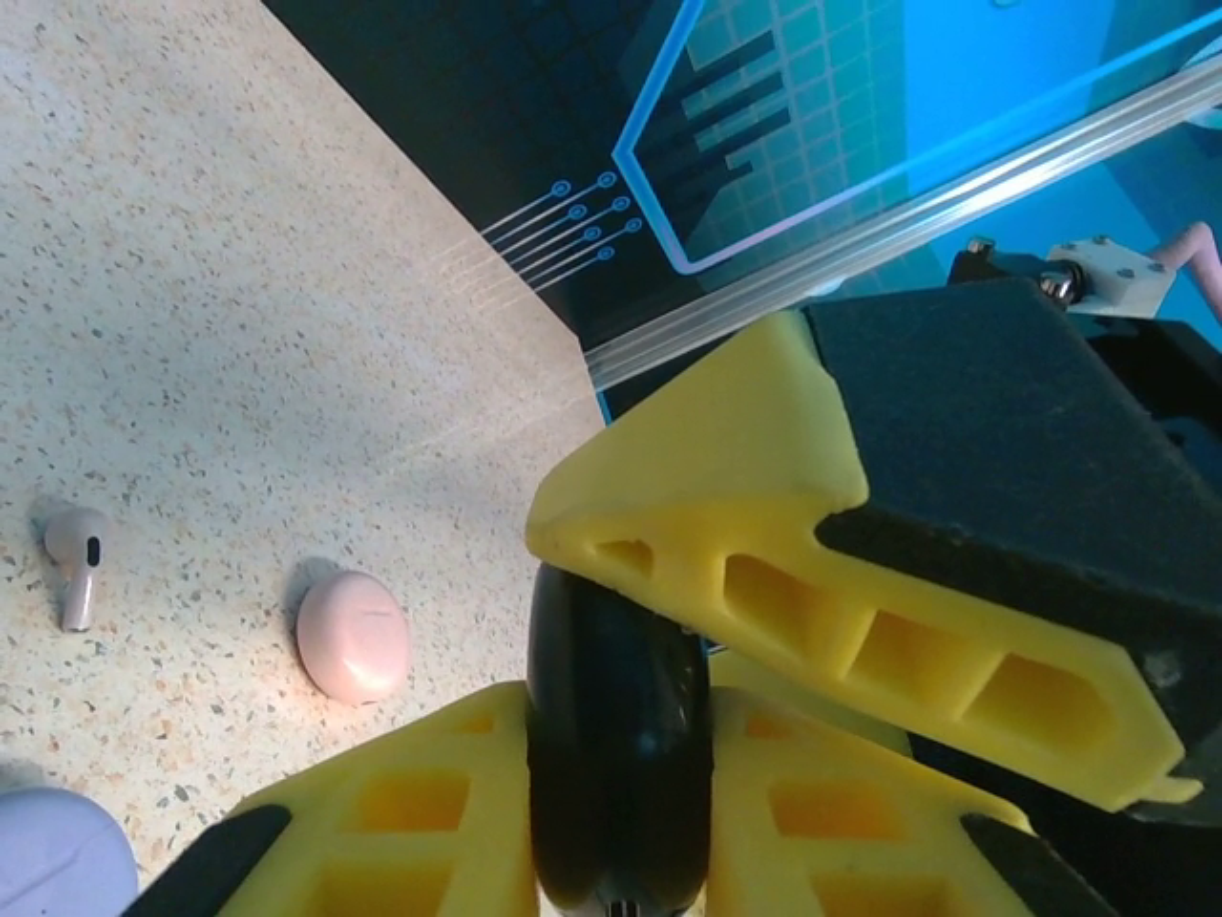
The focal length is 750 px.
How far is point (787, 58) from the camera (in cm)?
61.0
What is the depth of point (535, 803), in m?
0.072
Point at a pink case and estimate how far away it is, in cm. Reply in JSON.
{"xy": [354, 635], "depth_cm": 26.2}
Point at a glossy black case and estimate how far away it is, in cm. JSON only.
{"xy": [615, 669], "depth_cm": 7.2}
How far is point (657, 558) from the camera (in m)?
0.074
